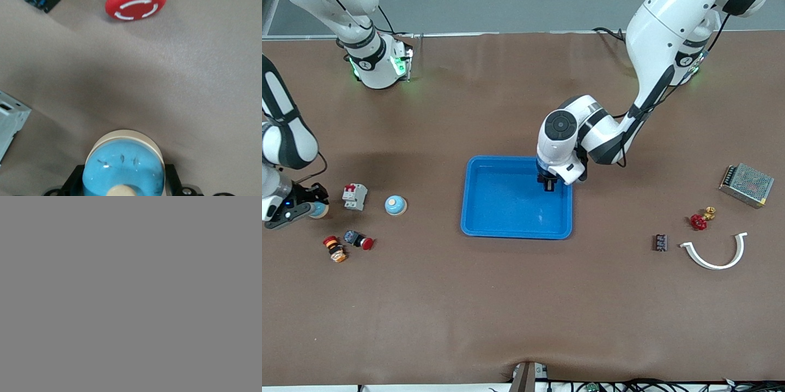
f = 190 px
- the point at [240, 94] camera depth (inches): 6
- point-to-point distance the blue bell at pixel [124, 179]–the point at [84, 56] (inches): 4
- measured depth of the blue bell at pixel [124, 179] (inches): 5
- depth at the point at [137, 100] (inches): 6
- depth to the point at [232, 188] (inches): 6
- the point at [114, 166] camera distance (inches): 5
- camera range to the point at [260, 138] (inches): 6
